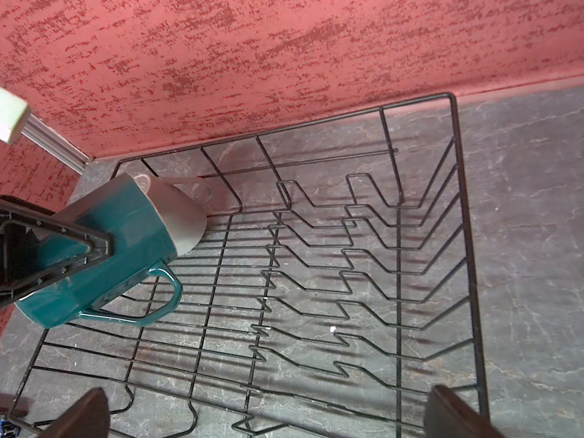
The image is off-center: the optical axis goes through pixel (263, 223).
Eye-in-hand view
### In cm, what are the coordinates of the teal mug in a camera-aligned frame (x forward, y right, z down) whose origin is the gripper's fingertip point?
(16.5, -8.5, -5.1)

